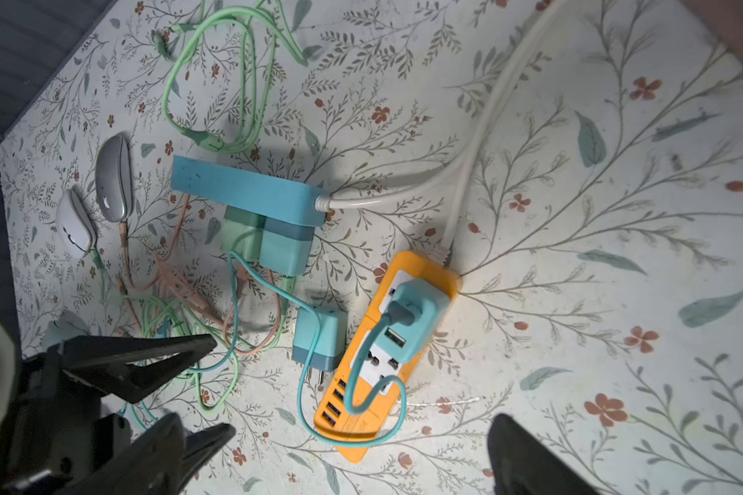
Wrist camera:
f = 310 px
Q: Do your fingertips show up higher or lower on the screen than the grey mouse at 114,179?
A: Lower.
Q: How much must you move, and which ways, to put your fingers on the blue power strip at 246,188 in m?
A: Left by 0.081 m, up by 0.021 m, forward by 0.193 m.
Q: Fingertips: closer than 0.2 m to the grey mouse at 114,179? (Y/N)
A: N.
